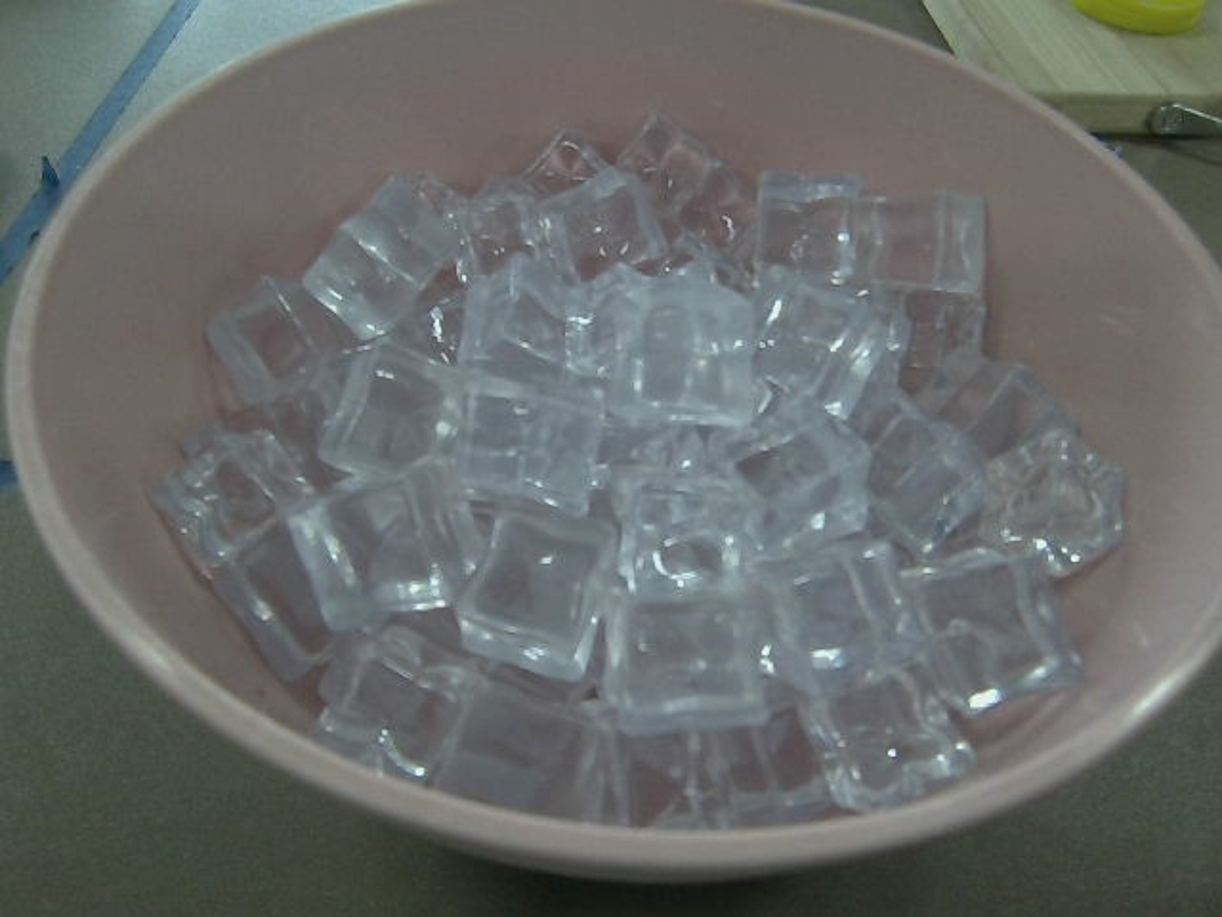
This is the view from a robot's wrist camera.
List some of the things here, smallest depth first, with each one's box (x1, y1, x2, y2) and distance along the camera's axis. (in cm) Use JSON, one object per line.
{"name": "clear ice cube", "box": [603, 590, 771, 736], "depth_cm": 14.8}
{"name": "clear ice cube", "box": [773, 541, 924, 699], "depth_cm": 15.2}
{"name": "clear ice cube", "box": [151, 430, 313, 575], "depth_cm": 15.9}
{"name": "clear ice cube", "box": [288, 458, 483, 630], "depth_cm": 16.1}
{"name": "clear ice cube", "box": [453, 376, 603, 516], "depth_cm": 17.1}
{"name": "clear ice cube", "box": [319, 340, 460, 476], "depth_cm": 17.7}
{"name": "clear ice cube", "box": [607, 277, 754, 426], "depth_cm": 18.4}
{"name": "clear ice cube", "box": [206, 277, 355, 405], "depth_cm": 18.4}
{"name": "pink bowl", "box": [8, 0, 1222, 881], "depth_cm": 18.5}
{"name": "clear ice cube", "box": [915, 348, 1077, 458], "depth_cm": 18.8}
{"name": "clear ice cube", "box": [754, 172, 861, 283], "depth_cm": 21.3}
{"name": "clear ice cube", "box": [542, 168, 666, 281], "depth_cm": 21.4}
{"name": "blue tape", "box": [0, 0, 202, 283], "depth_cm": 31.5}
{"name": "wooden cutting board", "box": [924, 0, 1222, 134], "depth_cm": 37.0}

